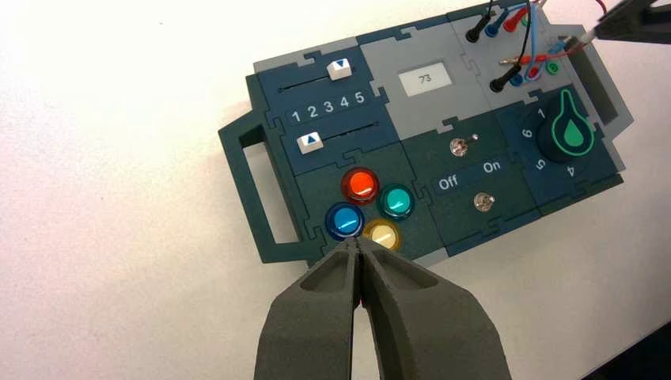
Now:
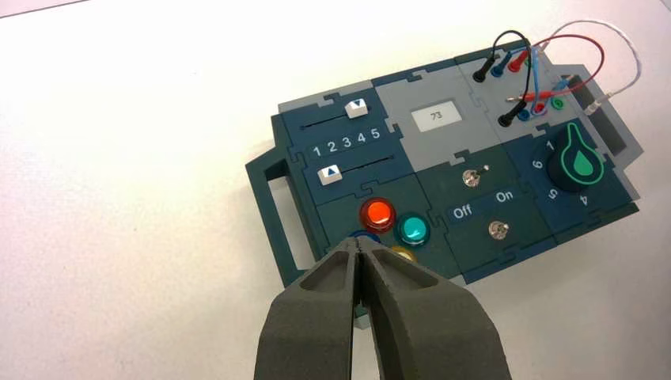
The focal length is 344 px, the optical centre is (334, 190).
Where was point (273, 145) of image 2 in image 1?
[249, 108]
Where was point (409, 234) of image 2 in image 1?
[392, 206]
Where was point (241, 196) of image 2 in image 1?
[215, 162]
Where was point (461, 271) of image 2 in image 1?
[444, 245]
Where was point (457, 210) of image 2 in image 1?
[443, 181]
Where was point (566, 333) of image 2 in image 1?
[541, 299]
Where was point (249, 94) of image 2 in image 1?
[223, 49]
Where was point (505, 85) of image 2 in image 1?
[499, 46]
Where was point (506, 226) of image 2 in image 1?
[491, 198]
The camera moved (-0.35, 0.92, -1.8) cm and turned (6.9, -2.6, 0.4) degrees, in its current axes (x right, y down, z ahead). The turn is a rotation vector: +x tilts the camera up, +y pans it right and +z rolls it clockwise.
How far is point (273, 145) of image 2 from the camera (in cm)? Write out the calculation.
Match in image 1: (249, 108)
Lens distortion: small
Without the rotation = (249, 108) rotated by (-6.9, 2.6, -0.4) degrees = (267, 152)
Disparity in y = 152 - 145 = 7 px, too small to triangulate
Depth ≈ 41.1 cm
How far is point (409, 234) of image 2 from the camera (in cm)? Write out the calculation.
Match in image 1: (392, 206)
Lens distortion: small
Without the rotation = (392, 206) rotated by (-6.9, 2.6, -0.4) degrees = (409, 248)
Disparity in y = 248 - 234 = 14 px
Pixels from centre = 248 - 190 = 58 px
Depth = (focal length · move down - pixels from centre · move ahead) / disparity = (344 · 0.92 - 58 · (-1.8)) / 14 = (316.48 - (-104.4)) / 14 = 420.88 / 14 = 30.1 cm
